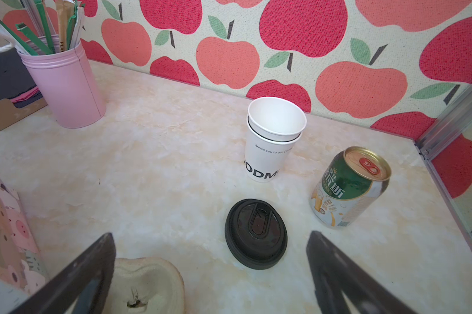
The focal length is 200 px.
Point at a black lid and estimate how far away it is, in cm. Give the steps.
Pixel: (255, 228)
Edge pixels: (233, 255), (277, 212)
Apparent size = √((277 − 233)² + (255 − 212)²) = 62 px
Real size ≈ 8.4 cm
Distance = focal length × real size ÷ apparent size = 200 × 8.4 ÷ 62 = 27.1 cm
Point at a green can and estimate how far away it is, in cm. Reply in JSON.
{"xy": [355, 180], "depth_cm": 24.7}
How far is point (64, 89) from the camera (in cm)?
38.6
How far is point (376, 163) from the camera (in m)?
0.254
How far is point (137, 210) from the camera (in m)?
0.318
